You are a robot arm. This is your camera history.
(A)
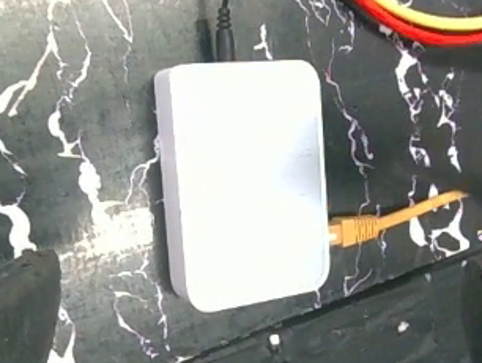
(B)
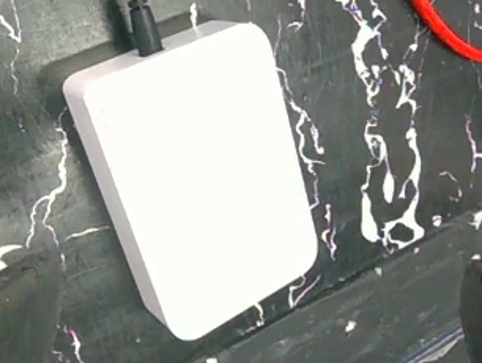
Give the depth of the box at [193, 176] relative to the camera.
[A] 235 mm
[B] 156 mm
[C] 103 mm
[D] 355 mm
[A]
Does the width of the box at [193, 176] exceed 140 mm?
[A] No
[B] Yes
[A]
